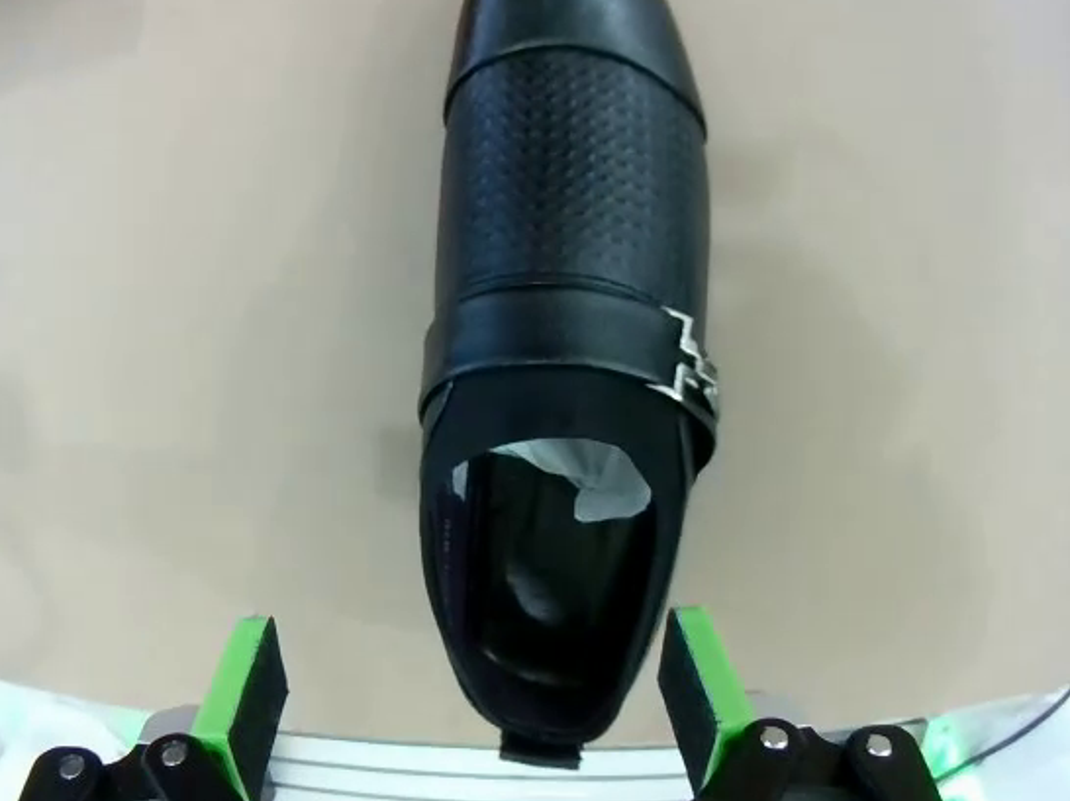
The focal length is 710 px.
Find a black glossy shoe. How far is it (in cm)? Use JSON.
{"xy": [569, 402], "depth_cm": 16.7}
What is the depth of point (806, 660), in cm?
27.5
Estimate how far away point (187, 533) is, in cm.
30.0
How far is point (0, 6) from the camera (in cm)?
24.2
